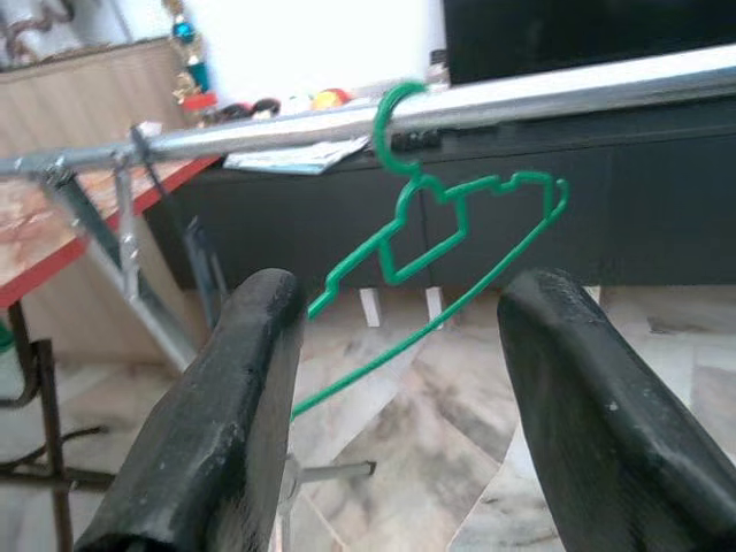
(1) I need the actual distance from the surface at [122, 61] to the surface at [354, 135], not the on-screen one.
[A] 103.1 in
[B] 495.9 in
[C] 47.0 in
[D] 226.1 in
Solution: [C] 47.0 in
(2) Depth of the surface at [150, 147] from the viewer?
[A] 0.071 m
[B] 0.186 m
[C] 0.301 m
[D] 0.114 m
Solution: [C] 0.301 m
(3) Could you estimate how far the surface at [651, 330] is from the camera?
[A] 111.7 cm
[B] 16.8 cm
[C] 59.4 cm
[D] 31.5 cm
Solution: [A] 111.7 cm
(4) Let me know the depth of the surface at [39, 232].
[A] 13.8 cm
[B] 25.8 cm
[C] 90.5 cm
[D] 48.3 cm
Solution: [D] 48.3 cm
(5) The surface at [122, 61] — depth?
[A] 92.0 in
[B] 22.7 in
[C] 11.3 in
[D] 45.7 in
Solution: [D] 45.7 in
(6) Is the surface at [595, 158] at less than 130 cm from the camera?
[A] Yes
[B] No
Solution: [A] Yes
